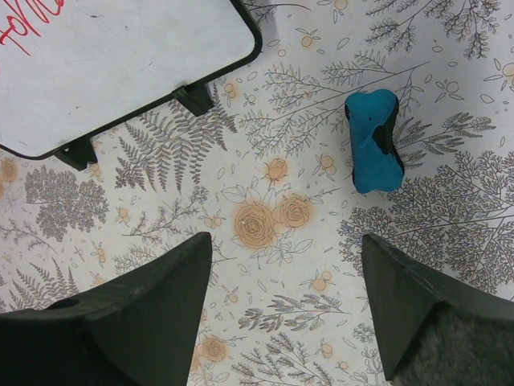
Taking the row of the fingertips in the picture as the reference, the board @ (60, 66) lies above it.
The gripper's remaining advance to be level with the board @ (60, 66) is 16 cm.
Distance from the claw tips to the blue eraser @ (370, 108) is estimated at 14 cm.
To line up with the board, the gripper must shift left.
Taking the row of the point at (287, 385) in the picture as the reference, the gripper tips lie above it.
